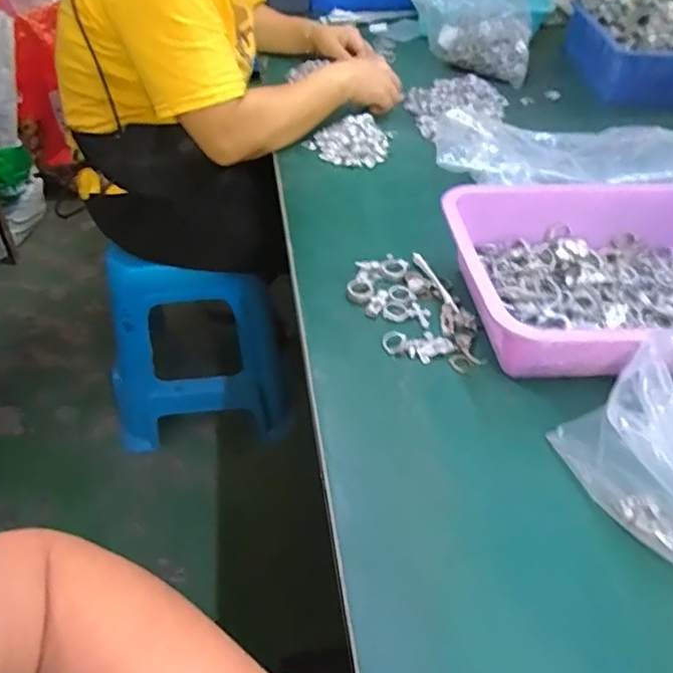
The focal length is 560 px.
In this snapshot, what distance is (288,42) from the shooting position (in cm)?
103.0

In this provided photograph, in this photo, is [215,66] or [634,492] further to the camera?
[215,66]

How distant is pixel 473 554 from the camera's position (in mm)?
460

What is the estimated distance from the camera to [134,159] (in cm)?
84.1

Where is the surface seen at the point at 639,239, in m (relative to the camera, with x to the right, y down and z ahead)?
(0.312, -0.101, 0.623)

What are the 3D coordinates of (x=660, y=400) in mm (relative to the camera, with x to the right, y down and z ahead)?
(199, 39, 374)

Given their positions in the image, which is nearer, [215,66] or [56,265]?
[215,66]

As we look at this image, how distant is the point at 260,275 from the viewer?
104.6 cm

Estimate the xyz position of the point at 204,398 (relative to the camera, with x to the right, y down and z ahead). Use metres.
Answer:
(-0.289, 0.134, 1.204)

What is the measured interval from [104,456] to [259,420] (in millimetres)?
362

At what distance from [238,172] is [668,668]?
789mm

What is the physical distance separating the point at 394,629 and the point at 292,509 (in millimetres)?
762

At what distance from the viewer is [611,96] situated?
37.49 inches

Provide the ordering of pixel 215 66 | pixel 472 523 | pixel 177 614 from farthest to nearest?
pixel 215 66, pixel 472 523, pixel 177 614

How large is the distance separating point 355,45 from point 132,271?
56.2 cm

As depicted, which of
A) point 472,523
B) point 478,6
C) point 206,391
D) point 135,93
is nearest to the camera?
point 472,523

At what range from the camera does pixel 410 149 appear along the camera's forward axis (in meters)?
0.821

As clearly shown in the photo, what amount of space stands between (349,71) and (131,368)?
73.0 centimetres

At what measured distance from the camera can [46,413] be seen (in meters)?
1.283

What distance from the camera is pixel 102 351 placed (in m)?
1.451

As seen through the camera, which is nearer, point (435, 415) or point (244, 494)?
point (435, 415)

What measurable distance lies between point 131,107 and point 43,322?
3.317ft

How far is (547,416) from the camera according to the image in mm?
480
